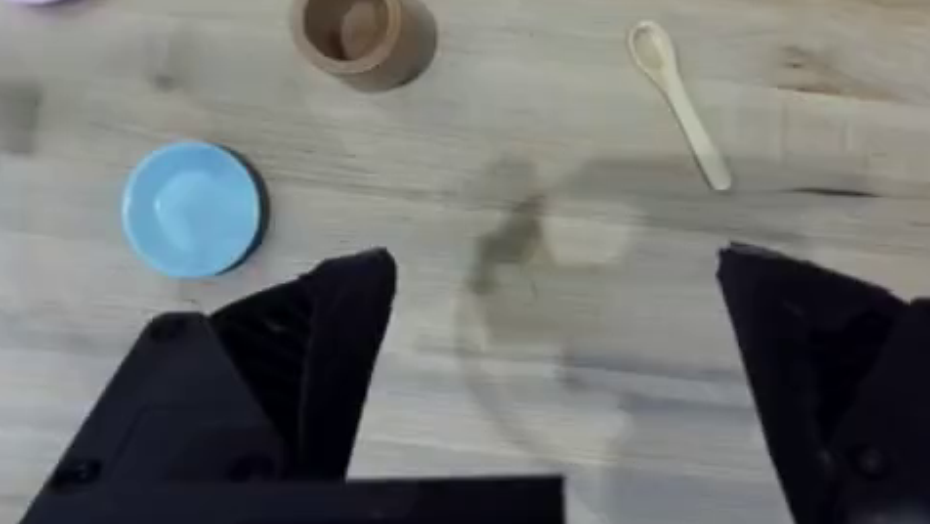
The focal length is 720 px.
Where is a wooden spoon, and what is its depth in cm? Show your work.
Pixel: (649, 43)
Opposite edges: (639, 22), (713, 188)
Apparent span = √((713 − 639)² + (188 − 22)²) = 182 px
Physical span ≈ 10.8 cm
Distance = focal length × physical span / apparent span = 720 × 10.8 / 182 = 42.7 cm
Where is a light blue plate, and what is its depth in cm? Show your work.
Pixel: (194, 194)
Opposite edges: (143, 161), (241, 259)
Apparent span = √((241 − 143)² + (259 − 161)²) = 139 px
Physical span ≈ 8.0 cm
Distance = focal length × physical span / apparent span = 720 × 8.0 / 139 = 41.4 cm
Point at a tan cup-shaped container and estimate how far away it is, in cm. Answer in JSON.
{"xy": [362, 26], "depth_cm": 41.3}
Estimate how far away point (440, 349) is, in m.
0.427
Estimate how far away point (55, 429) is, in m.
0.422
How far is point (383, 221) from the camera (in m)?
0.426
